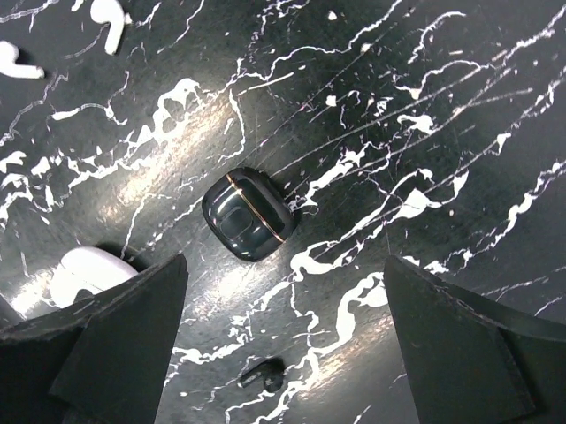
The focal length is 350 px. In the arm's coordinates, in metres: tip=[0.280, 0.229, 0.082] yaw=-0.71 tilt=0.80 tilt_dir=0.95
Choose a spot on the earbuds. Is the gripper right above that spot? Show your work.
Earbuds: at (13, 62)
Where the gripper would land: (294, 237)
Error right in the image ≈ -0.179 m
Error up in the image ≈ 0.113 m
Image right, in the arm's axes = (cos(yaw), sin(yaw)) = (cos(-0.71), sin(-0.71)) = (0.758, -0.652)
Image up, in the arm's axes = (-sin(yaw), cos(yaw)) = (0.652, 0.758)
Move = error right × image right + error up × image up = -0.179 × (0.758, -0.652) + 0.113 × (0.652, 0.758) = (-0.062, 0.202) m
Target = tip + move = (0.280, 0.229) + (-0.062, 0.202) = (0.218, 0.431) m
Distance to move = √((-0.062)² + 0.202²) = 0.211 m
Lined up (within 0.02 m)? 0.211 ≥ 0.02, so no
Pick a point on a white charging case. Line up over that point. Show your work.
White charging case: at (84, 273)
Where the gripper would land: (294, 237)
Error right in the image ≈ -0.128 m
Error up in the image ≈ -0.020 m
Image right, in the arm's axes = (cos(yaw), sin(yaw)) = (cos(-0.71), sin(-0.71)) = (0.758, -0.652)
Image up, in the arm's axes = (-sin(yaw), cos(yaw)) = (0.652, 0.758)
Move = error right × image right + error up × image up = -0.128 × (0.758, -0.652) + (-0.020) × (0.652, 0.758) = (-0.110, 0.068) m
Target = tip + move = (0.280, 0.229) + (-0.110, 0.068) = (0.170, 0.297) m
Distance to move = √((-0.110)² + 0.068²) = 0.129 m
Already lined up (within 0.02 m)? 0.129 ≥ 0.02, so no
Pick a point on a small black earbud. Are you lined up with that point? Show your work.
Small black earbud: at (263, 377)
Where the gripper would land: (294, 237)
Error right in the image ≈ -0.020 m
Error up in the image ≈ -0.091 m
Image right, in the arm's axes = (cos(yaw), sin(yaw)) = (cos(-0.71), sin(-0.71)) = (0.758, -0.652)
Image up, in the arm's axes = (-sin(yaw), cos(yaw)) = (0.652, 0.758)
Move = error right × image right + error up × image up = -0.020 × (0.758, -0.652) + (-0.091) × (0.652, 0.758) = (-0.074, -0.056) m
Target = tip + move = (0.280, 0.229) + (-0.074, -0.056) = (0.206, 0.173) m
Distance to move = √((-0.074)² + (-0.056)²) = 0.093 m
Lined up (within 0.02 m)? 0.093 ≥ 0.02, so no
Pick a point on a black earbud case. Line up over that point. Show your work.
Black earbud case: at (248, 215)
Where the gripper would land: (294, 237)
Error right in the image ≈ -0.024 m
Error up in the image ≈ 0.015 m
Image right, in the arm's axes = (cos(yaw), sin(yaw)) = (cos(-0.71), sin(-0.71)) = (0.758, -0.652)
Image up, in the arm's axes = (-sin(yaw), cos(yaw)) = (0.652, 0.758)
Move = error right × image right + error up × image up = -0.024 × (0.758, -0.652) + 0.015 × (0.652, 0.758) = (-0.008, 0.027) m
Target = tip + move = (0.280, 0.229) + (-0.008, 0.027) = (0.272, 0.256) m
Distance to move = √((-0.008)² + 0.027²) = 0.028 m
Already lined up (within 0.02 m)? 0.028 ≥ 0.02, so no
